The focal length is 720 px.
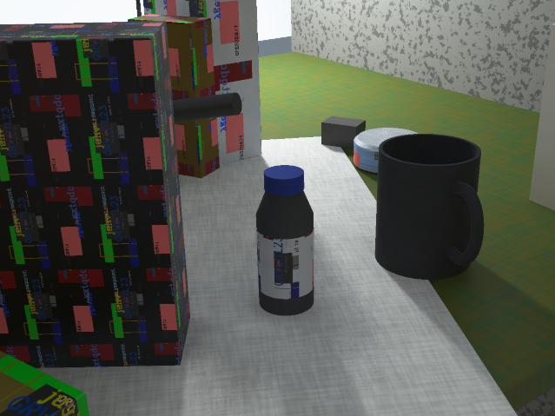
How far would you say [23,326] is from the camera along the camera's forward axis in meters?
0.486

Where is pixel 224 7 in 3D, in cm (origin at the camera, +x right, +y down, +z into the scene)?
(-6.0, -22.6, 80.9)

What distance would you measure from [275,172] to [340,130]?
0.402 meters

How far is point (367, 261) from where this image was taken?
0.635 m

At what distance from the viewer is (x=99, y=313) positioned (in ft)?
1.582

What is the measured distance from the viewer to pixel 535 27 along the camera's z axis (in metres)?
1.031

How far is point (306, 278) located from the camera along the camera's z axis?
55.0 centimetres

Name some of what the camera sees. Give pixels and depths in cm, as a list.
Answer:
- box [47,188]: 44.7 cm
- mug [428,206]: 57.7 cm
- bottle [285,243]: 53.1 cm
- block [341,131]: 91.8 cm

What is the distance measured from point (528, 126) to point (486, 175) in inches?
8.53

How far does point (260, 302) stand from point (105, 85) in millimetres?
226

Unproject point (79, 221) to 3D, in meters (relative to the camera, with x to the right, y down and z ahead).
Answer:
(-0.126, 0.009, 0.456)

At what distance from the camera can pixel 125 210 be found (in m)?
0.452

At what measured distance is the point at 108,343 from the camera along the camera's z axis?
492mm

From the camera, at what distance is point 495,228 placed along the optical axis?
2.289 ft
